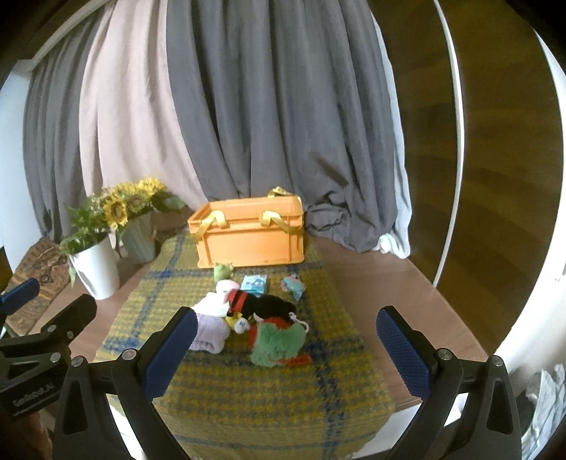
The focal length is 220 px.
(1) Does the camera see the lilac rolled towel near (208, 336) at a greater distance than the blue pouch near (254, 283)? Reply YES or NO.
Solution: NO.
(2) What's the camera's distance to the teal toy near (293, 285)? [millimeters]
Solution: 441
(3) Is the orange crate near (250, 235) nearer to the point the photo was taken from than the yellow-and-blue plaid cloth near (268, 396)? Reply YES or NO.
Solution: NO.
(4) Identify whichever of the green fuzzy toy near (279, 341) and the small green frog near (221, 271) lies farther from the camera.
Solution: small green frog
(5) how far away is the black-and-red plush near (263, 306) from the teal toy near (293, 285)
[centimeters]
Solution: 10.4
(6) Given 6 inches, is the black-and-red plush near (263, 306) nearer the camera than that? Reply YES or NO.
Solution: NO.
